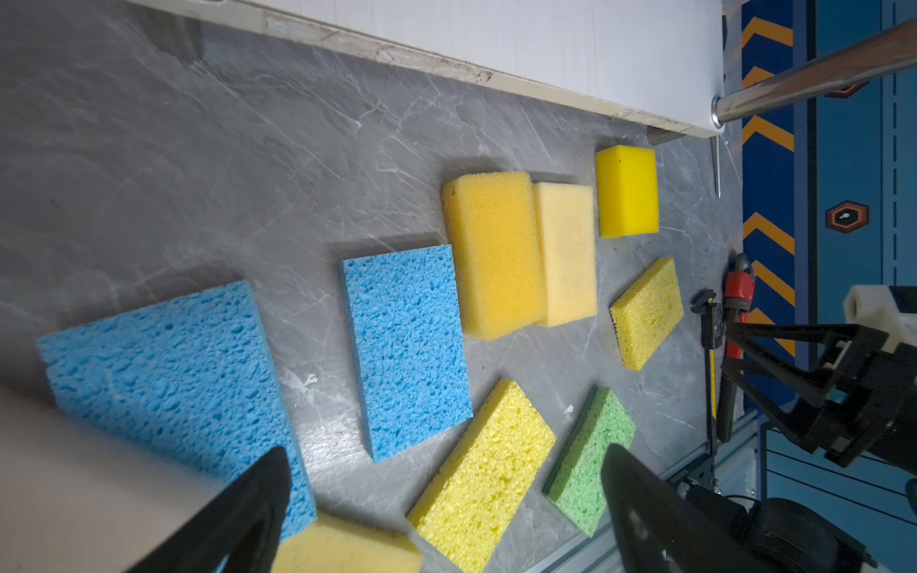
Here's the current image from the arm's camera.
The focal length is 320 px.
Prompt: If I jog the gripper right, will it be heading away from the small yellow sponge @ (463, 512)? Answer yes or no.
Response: No

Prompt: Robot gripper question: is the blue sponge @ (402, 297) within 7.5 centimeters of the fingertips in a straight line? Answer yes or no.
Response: No

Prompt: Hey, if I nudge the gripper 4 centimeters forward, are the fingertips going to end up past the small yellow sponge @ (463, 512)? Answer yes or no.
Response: No

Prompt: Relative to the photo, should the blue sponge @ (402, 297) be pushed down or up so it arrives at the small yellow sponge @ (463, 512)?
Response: Down

